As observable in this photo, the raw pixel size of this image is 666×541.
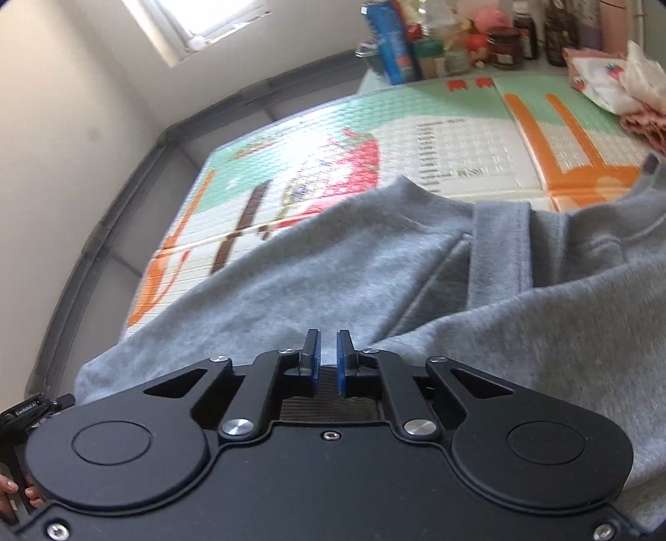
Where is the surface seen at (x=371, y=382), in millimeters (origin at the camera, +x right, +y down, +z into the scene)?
(12, 36, 91)

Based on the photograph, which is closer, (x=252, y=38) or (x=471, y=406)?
(x=471, y=406)

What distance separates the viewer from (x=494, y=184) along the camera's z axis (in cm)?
28.5

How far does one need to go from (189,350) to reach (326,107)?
467 millimetres

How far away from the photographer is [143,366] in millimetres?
338

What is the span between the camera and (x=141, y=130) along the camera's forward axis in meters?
1.34

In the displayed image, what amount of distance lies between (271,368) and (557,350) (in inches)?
6.41

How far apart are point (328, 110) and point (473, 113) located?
0.26m

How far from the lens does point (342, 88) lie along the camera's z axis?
45.14 inches

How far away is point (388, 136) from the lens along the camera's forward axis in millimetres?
398

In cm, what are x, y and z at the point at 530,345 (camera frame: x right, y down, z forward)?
(11.6, 4.6, 15.2)

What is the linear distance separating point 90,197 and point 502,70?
154.3 cm

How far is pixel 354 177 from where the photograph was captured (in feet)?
1.23

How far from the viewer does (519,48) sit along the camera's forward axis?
379mm

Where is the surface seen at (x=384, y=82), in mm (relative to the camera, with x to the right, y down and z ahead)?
(98, -349, 511)

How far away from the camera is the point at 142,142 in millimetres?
1349

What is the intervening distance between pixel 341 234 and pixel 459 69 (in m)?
0.40

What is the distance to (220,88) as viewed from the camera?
49.40 inches

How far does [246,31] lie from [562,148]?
4.295 ft

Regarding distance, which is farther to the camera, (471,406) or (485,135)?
(485,135)

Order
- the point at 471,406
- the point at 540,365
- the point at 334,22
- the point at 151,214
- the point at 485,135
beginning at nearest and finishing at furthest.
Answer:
the point at 471,406
the point at 540,365
the point at 485,135
the point at 334,22
the point at 151,214

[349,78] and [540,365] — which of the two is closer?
[540,365]

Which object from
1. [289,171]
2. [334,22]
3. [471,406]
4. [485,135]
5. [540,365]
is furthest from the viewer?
[334,22]
